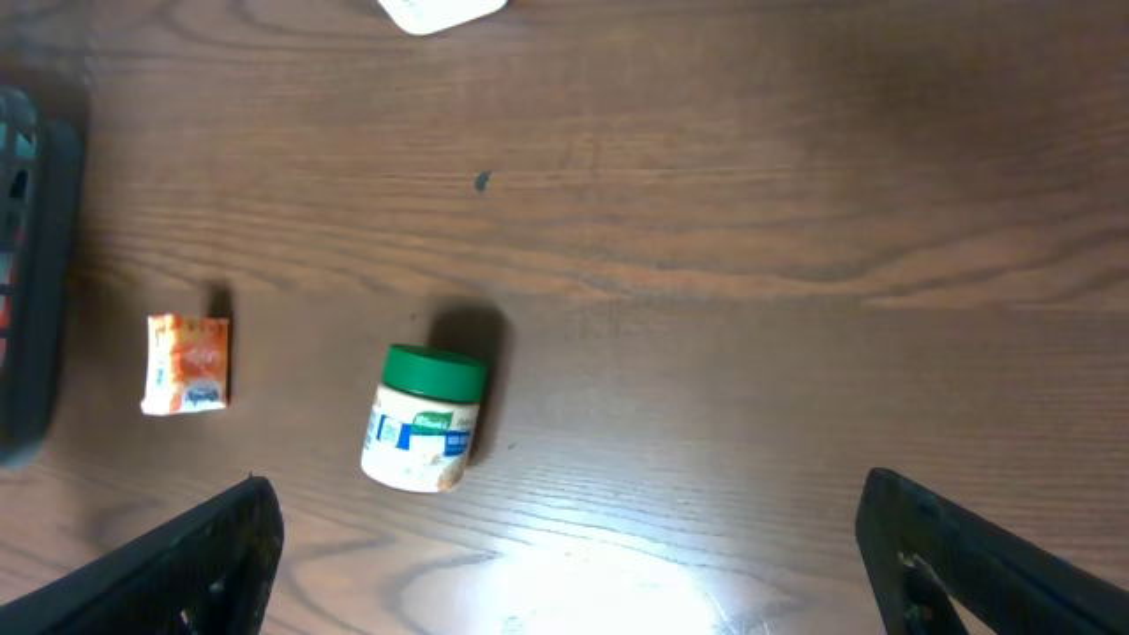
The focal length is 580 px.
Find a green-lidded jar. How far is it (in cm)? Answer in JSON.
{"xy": [433, 380], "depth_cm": 35.0}
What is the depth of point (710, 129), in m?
0.375
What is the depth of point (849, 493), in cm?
33.7
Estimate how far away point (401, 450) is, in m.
0.348
